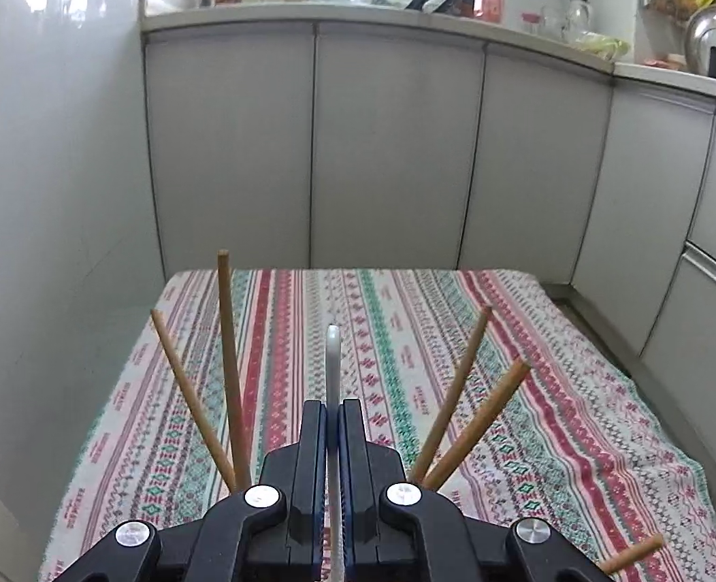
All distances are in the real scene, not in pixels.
Measured point to point, the point at (401, 214) and the point at (310, 141) are 29.9 centimeters apart.
Measured point to point, the point at (552, 185) and the point at (88, 380) are 120.6 centimeters apart.
Measured point to point, the point at (222, 463) and the point at (558, 44) are 113.5 centimeters apart.
